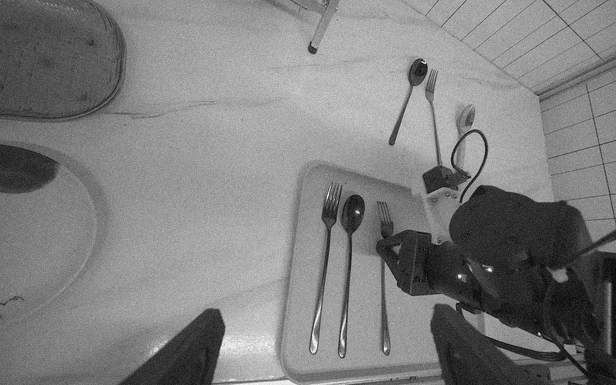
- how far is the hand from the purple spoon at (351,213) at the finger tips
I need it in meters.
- 0.232 m
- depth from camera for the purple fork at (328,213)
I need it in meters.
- 0.319 m
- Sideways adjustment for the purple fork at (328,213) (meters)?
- right by 0.022 m
